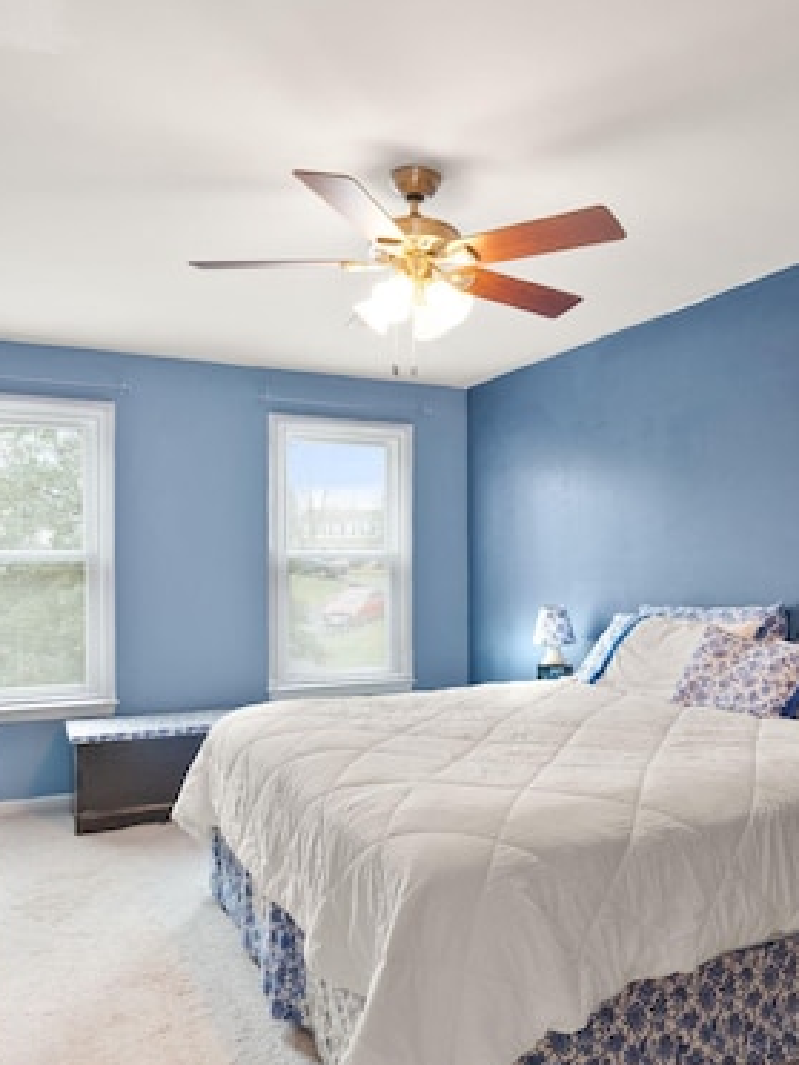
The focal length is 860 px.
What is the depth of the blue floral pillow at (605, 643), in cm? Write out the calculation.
Edge pixels: (631, 612), (581, 681)
Real span ~ 40.0 cm
Apparent span = sqrt((631 - 581)**2 + (681 - 612)**2) = 85 px
Depth = focal length * real span / apparent span = 860 * 40.0 / 85 = 404.7 cm
